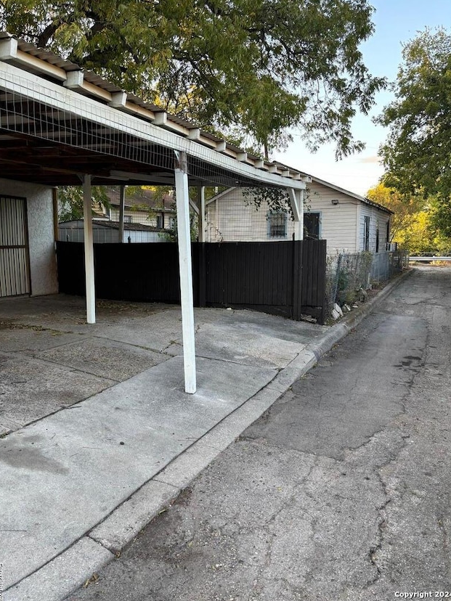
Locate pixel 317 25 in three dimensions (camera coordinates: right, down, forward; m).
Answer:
(2.50, -7.47, 12.01)

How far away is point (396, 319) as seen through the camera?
10948mm

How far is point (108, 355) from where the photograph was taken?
5.99m

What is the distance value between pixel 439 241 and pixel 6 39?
3951cm

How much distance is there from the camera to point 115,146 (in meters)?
4.99

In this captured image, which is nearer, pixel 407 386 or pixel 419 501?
pixel 419 501

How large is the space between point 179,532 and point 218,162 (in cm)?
423

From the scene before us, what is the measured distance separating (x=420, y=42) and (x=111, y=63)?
611 inches

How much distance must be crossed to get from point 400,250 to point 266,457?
963 inches

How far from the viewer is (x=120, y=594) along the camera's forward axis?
2286 millimetres

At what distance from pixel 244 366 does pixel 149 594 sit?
3.93 meters

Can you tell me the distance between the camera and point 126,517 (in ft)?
9.42

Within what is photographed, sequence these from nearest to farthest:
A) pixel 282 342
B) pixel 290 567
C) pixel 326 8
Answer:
pixel 290 567
pixel 282 342
pixel 326 8

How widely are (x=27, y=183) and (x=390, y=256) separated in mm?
16268

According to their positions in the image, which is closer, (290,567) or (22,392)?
(290,567)

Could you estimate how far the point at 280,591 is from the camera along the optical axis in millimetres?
2322

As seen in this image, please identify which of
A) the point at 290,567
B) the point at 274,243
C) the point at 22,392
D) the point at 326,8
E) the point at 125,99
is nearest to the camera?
the point at 290,567

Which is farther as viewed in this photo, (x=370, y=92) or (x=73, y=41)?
(x=370, y=92)

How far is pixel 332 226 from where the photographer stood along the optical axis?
18.2m

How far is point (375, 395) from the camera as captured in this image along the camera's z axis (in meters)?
5.38

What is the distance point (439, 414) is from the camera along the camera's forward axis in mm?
4784

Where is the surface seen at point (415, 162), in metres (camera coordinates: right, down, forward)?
(8.29, -6.02, 19.46)

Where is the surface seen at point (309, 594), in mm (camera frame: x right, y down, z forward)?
(436, 1521, 2310)
